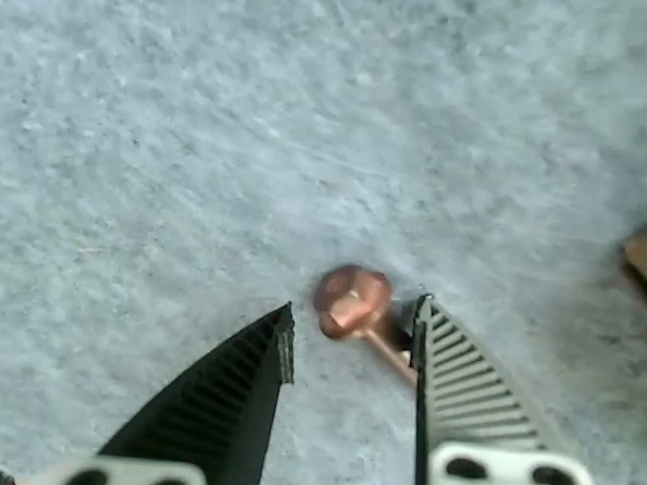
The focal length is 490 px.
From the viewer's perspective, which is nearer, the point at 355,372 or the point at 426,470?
the point at 426,470

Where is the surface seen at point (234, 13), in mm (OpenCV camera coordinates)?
(-18, -45, 98)

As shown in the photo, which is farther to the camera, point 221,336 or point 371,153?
point 221,336

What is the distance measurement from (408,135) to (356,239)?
0.03 meters

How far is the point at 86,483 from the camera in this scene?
7.3 cm

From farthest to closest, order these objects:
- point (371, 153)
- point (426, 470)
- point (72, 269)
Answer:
1. point (72, 269)
2. point (371, 153)
3. point (426, 470)

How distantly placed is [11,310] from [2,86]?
65mm

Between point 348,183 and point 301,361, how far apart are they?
2.21 inches

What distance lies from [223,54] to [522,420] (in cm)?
8.9

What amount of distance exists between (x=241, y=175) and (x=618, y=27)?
0.08 metres

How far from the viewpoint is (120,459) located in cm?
7.9

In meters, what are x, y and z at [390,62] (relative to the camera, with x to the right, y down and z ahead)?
(0.014, -0.036, 0.100)

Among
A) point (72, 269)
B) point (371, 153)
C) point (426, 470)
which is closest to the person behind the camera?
point (426, 470)

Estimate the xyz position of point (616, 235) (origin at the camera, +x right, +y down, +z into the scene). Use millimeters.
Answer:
(66, -2, 113)

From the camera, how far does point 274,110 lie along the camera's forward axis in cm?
10.6

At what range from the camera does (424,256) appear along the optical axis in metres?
0.12

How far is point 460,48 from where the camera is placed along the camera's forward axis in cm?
9.8

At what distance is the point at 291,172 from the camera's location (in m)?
0.11

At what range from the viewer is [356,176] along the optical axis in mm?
112

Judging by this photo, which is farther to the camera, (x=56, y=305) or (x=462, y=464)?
(x=56, y=305)

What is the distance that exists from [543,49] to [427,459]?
7.8 cm

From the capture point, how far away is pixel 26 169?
0.388ft

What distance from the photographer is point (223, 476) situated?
0.260 feet
